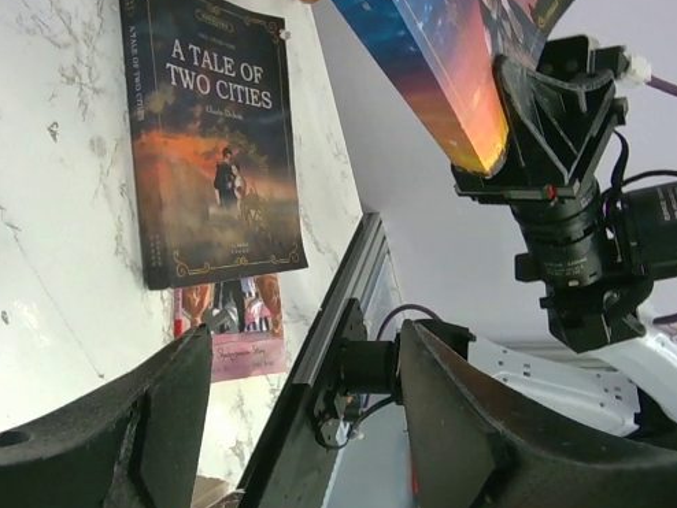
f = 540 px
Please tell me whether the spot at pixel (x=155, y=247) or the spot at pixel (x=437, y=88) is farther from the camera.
The spot at pixel (x=155, y=247), by depth.

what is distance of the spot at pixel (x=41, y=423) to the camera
3.1 inches.

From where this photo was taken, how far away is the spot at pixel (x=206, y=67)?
14.9 inches from the camera.

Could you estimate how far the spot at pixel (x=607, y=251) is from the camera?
Estimated at 15.7 inches.

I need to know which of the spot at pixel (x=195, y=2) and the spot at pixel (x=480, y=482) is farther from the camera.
The spot at pixel (x=195, y=2).

